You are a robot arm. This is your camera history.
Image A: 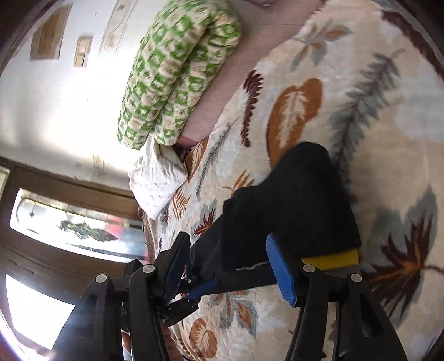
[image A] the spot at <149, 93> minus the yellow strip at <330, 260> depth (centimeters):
19.4
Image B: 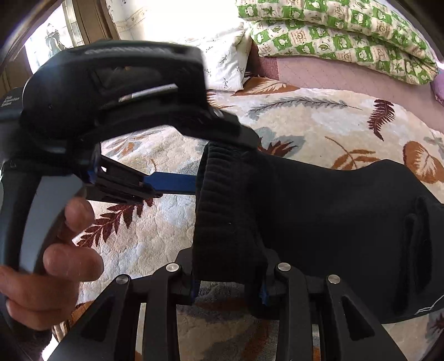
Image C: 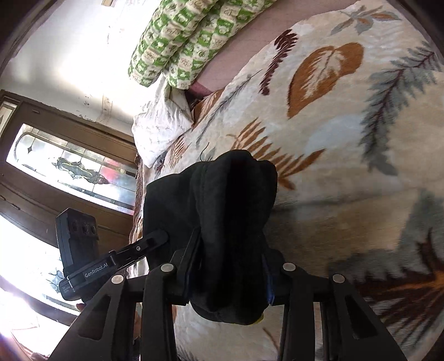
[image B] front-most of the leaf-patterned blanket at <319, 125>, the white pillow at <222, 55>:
leaf-patterned blanket
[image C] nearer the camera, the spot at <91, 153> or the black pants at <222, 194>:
black pants at <222, 194>
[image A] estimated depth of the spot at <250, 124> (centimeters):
34.8
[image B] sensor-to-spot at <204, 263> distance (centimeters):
7.7
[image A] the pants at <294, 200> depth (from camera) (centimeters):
17.8
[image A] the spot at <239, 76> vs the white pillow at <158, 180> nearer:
spot at <239, 76>
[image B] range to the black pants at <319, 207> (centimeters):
12.3
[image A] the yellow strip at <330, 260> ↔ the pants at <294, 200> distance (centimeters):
7.6
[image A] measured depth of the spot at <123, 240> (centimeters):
112.2
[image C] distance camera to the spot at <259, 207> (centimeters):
12.0
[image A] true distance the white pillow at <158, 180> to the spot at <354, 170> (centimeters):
62.5
